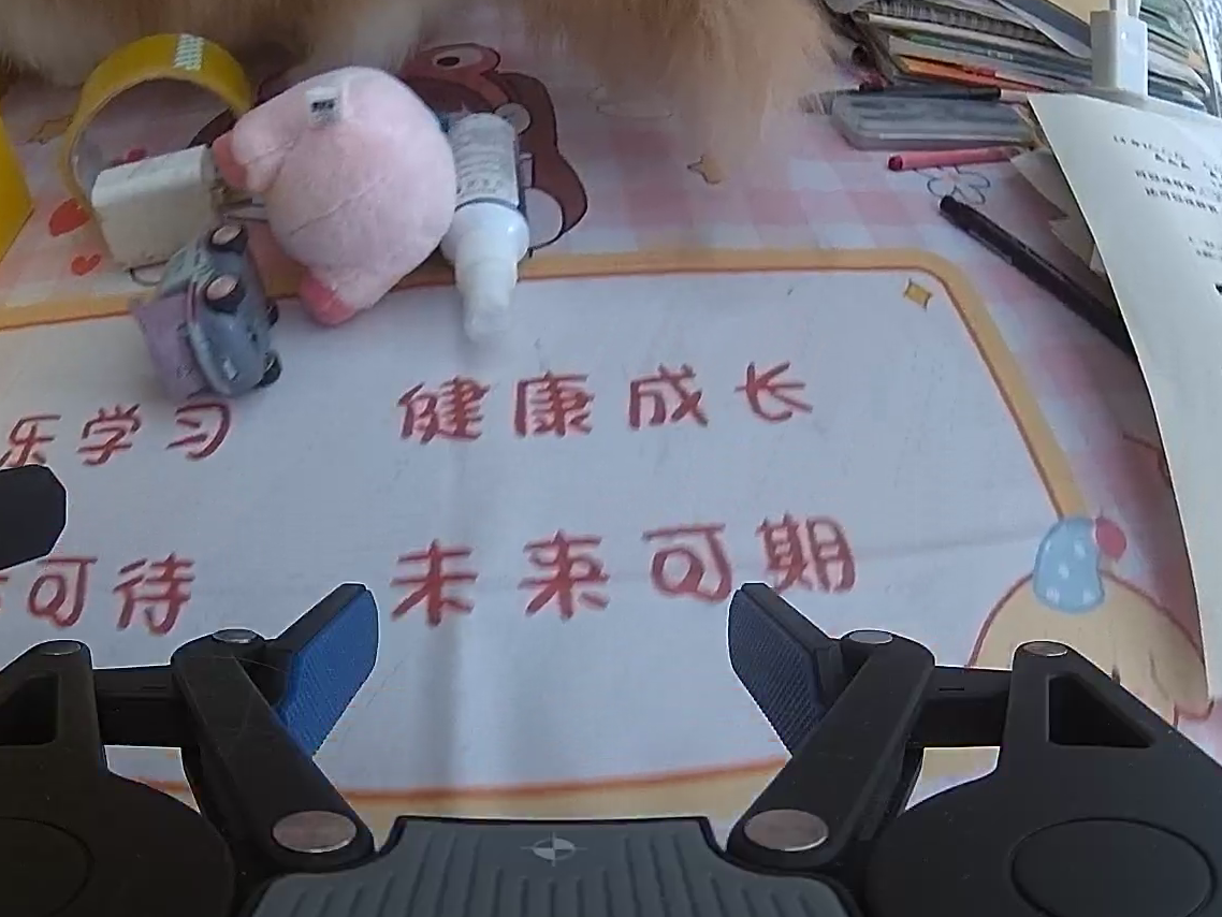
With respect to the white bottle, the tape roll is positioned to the left in the frame.
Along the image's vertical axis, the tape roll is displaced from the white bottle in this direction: up.
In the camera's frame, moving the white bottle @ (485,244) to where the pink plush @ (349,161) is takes 1.6 inches left, 0.8 inches up and 1.3 inches back.
